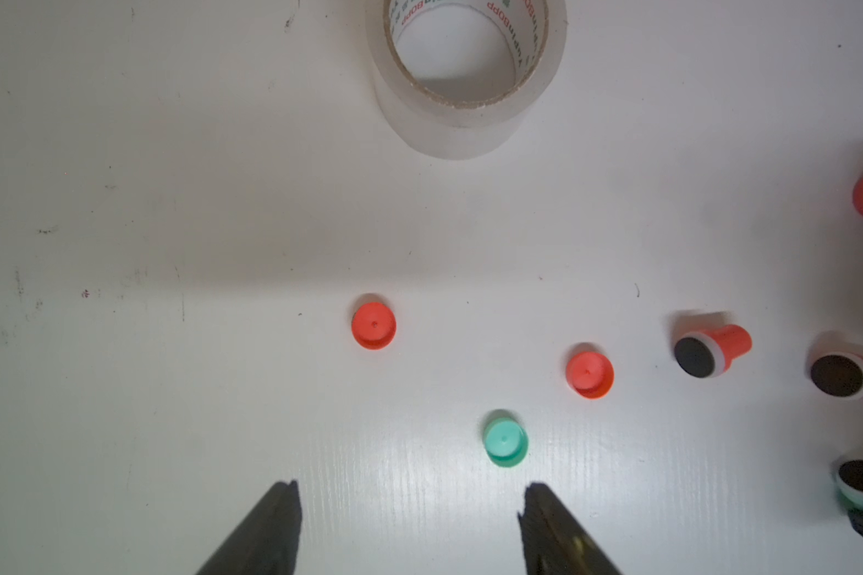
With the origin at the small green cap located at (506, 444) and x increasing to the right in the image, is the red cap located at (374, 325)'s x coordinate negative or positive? negative
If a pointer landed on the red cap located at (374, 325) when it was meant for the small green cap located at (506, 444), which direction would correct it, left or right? right
